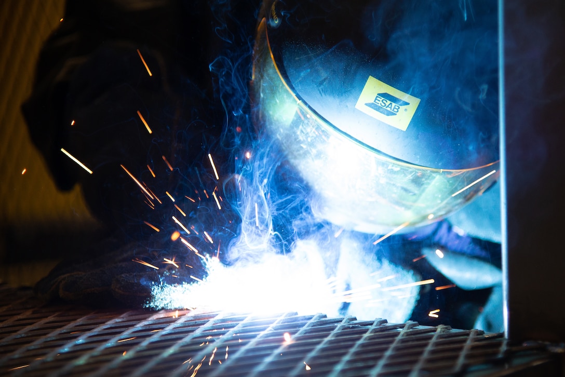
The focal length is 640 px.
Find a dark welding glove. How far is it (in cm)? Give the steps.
Pixel: (118, 273)
Edges: (35, 287), (201, 261)
Apparent size = sqrt((201 - 35)**2 + (287 - 261)**2) = 168 px
Real size ~ 22.2 cm
Depth = focal length * real size / apparent size = 640 * 22.2 / 168 = 84.6 cm
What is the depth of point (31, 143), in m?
0.991
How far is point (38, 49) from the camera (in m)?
0.982
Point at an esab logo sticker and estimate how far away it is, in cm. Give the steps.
Pixel: (387, 104)
Edges: (361, 91), (413, 116)
Apparent size = sqrt((413 - 361)**2 + (116 - 91)**2) = 58 px
Real size ~ 6.4 cm
Depth = focal length * real size / apparent size = 640 * 6.4 / 58 = 70.6 cm
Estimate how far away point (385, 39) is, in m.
0.720
